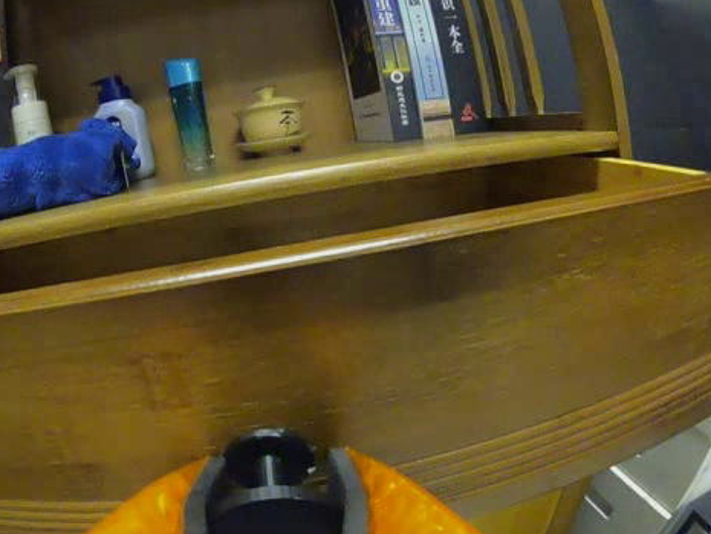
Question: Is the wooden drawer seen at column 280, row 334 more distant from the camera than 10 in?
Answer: No

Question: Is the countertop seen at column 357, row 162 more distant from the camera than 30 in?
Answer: No

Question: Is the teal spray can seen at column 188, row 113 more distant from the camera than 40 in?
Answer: No

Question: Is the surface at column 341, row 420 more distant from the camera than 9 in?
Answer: No

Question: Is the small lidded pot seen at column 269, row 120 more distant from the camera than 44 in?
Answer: No

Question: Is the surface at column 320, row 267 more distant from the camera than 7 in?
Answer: No

